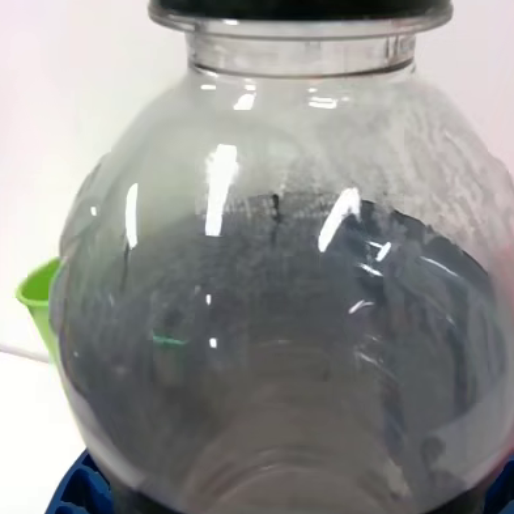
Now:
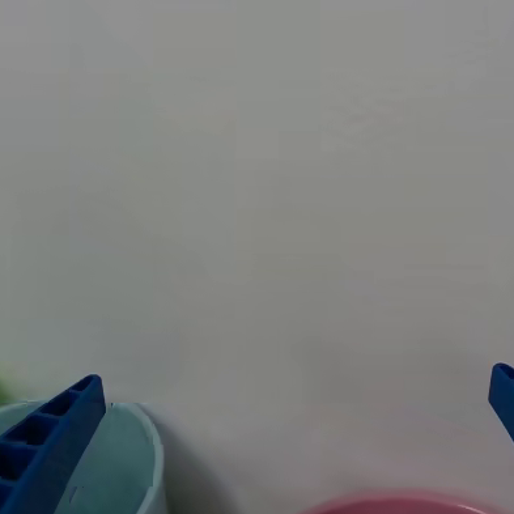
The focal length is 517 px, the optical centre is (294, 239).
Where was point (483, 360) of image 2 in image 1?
out of view
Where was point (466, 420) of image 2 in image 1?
out of view
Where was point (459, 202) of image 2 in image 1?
out of view
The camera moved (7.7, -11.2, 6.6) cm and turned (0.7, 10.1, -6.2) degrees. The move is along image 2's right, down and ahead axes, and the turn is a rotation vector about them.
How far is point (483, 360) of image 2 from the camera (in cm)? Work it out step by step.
Match in image 1: out of view, so can't triangulate
Estimated depth ~ 22.4 cm
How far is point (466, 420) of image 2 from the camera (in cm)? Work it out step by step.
Match in image 1: out of view, so can't triangulate
Estimated depth ~ 23.8 cm
